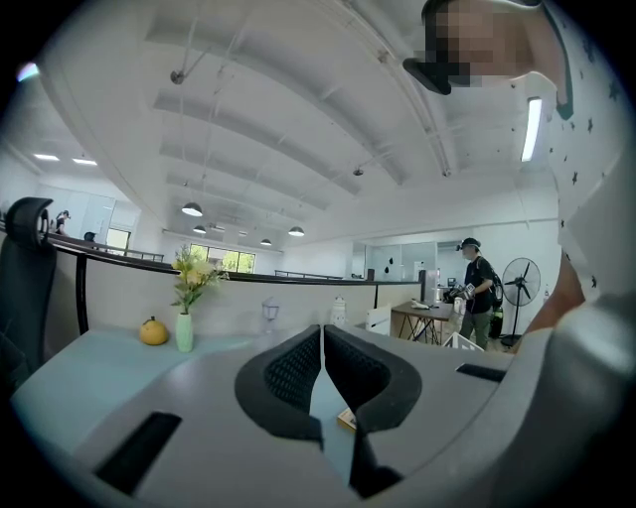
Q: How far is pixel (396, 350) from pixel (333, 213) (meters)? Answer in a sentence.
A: Going straight from pixel (396, 350) to pixel (333, 213) covers 5.01 metres.
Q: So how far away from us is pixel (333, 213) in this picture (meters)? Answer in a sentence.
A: From the viewpoint of this photo, pixel (333, 213) is 5.20 metres away.
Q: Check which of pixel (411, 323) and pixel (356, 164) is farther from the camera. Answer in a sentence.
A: Between pixel (411, 323) and pixel (356, 164), the more distant from the lens is pixel (356, 164).
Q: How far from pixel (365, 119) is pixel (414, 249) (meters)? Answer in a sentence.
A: The estimated distance from pixel (365, 119) to pixel (414, 249) is 3.82 metres.
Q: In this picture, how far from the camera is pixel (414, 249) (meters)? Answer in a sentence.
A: Pixel (414, 249) lies at roughly 4.24 metres from the camera.
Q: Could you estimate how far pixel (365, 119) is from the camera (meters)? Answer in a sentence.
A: Pixel (365, 119) lies at roughly 2.04 metres from the camera.
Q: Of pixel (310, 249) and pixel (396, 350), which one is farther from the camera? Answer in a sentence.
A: Ranking pixel (396, 350) and pixel (310, 249) by depth, the farther comes out as pixel (310, 249).
